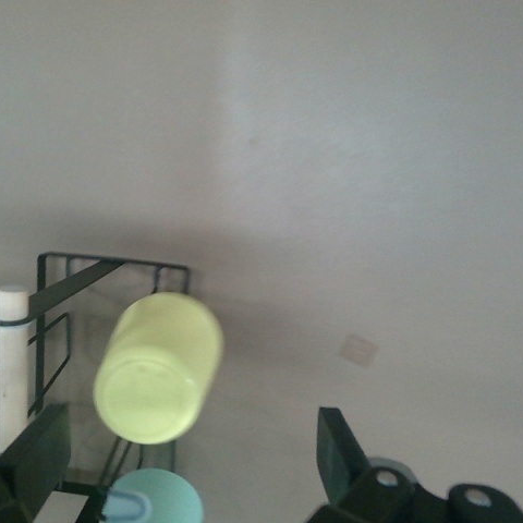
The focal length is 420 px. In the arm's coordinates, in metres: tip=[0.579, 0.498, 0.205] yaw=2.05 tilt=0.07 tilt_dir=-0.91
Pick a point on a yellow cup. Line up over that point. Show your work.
Yellow cup: pixel (154, 378)
Where the gripper would land: (227, 301)
Gap right in the picture ~ -0.027 m
Gap up in the picture ~ -0.003 m
Picture right, in the arm's axes = (cos(yaw), sin(yaw)) = (cos(2.05), sin(2.05)) = (-0.461, 0.887)
Picture up, in the arm's axes = (-sin(yaw), cos(yaw)) = (-0.887, -0.461)
Move = gap right * picture right + gap up * picture up = -0.027 * (-0.461, 0.887) + (-0.003) * (-0.887, -0.461) = (0.015, -0.023) m
Goal = tip + move = (0.579, 0.498) + (0.015, -0.023) = (0.594, 0.475) m
Distance to move = sqrt(0.015**2 + (-0.023)**2) = 0.027 m
Lined up to begin with (within 0.02 m)? 0.027 >= 0.02, so no
